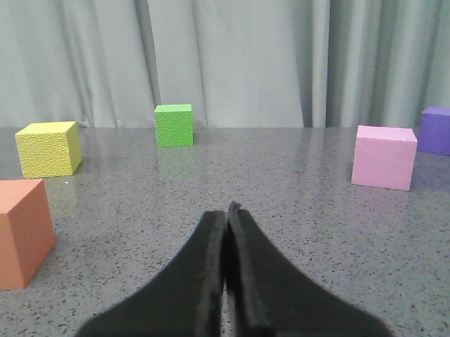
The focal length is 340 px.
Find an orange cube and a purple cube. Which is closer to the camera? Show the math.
Orange cube: at (27, 238), depth ≈ 26.0 cm
Purple cube: at (434, 126), depth ≈ 51.6 cm
Comparison: 26.0 < 51.6
Closer: orange cube
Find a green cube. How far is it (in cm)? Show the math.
Position in the image: (172, 117)
Edge pixels: (156, 125), (193, 124)
Span in pixels = √((193 − 156)² + (125 − 124)²) = 37 px
Real span ≈ 6.0 cm
Distance = focal length × real span / span in pixels = 340 × 6.0 / 37 = 55.1 cm
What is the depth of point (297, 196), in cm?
38.9
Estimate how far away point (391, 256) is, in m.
0.281
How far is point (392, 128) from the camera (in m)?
0.431
